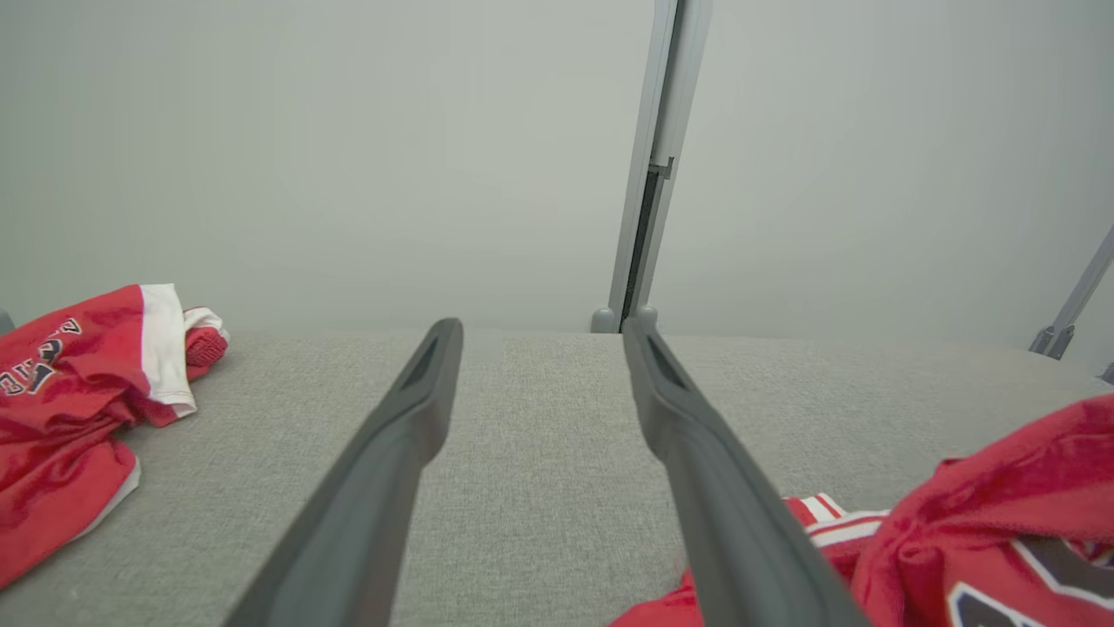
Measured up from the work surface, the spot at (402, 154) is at 13.4 centimeters.
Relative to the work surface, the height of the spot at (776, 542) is 14.4 centimeters.
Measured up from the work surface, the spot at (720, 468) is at 14.5 centimeters.
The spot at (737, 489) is 14.5 centimeters above the work surface.
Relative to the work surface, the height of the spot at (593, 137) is 17.4 centimeters.
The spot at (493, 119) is 18.8 centimeters above the work surface.
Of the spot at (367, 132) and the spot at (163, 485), the spot at (367, 132) is higher.
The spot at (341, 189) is 8.2 centimeters above the work surface.
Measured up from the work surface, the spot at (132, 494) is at 0.0 centimeters.
